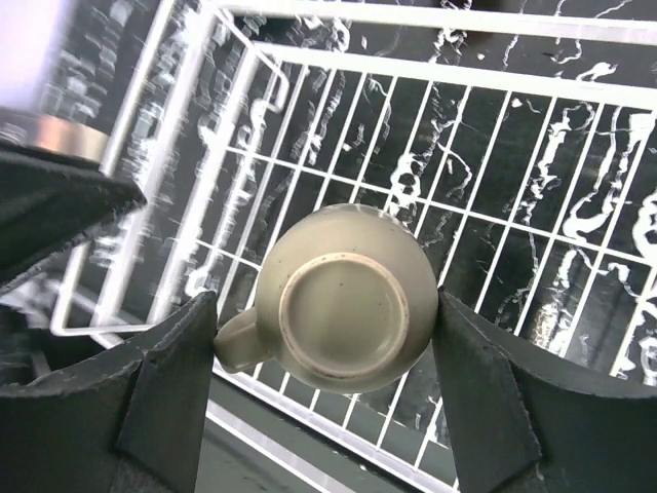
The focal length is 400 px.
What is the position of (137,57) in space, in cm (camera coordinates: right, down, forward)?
(-23.4, -23.2, 47.6)

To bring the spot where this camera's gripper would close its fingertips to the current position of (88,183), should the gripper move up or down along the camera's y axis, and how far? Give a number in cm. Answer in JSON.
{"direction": "up", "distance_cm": 5.0}

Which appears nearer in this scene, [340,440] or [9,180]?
[9,180]

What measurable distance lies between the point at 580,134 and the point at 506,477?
0.27 m

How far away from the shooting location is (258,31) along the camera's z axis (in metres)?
0.40

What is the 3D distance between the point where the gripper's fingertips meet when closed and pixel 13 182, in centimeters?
13.6

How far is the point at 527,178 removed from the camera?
28.7cm

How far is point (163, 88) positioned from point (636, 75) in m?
0.44

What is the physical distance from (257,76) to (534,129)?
26.1 cm

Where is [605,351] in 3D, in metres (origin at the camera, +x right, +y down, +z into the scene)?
(0.176, 0.065, 0.257)

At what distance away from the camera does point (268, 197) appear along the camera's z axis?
0.38m

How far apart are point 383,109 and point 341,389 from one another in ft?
0.89

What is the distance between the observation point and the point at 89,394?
64 millimetres

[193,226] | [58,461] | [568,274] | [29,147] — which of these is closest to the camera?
[58,461]

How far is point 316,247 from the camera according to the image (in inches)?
4.76

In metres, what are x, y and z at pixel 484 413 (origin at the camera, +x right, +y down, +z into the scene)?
(0.035, 0.038, 0.093)

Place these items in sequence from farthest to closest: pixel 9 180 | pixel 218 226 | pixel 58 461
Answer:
pixel 218 226
pixel 9 180
pixel 58 461

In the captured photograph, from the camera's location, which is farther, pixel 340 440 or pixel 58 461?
pixel 340 440

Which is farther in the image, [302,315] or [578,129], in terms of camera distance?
[578,129]

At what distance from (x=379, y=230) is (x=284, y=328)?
41 millimetres

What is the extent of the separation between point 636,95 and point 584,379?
0.28 metres

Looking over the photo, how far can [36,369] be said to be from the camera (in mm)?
337

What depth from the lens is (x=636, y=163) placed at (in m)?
0.26

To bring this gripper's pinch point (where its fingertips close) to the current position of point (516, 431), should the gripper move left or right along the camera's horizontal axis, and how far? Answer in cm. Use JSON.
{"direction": "right", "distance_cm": 3.7}

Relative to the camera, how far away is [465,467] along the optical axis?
0.352 ft

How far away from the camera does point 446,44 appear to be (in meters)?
0.32

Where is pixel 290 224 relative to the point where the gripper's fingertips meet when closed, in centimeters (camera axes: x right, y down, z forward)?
(-3.7, -4.3, 21.4)
